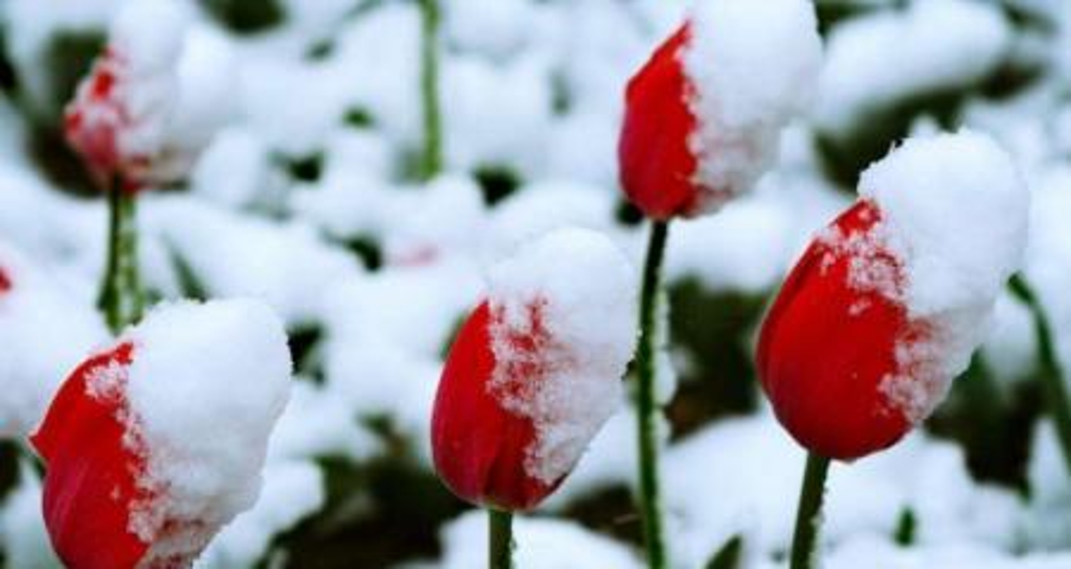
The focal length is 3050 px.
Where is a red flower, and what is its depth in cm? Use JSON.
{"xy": [534, 370], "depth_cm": 66.9}
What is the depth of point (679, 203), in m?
0.81
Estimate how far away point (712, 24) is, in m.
0.79
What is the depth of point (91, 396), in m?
0.66
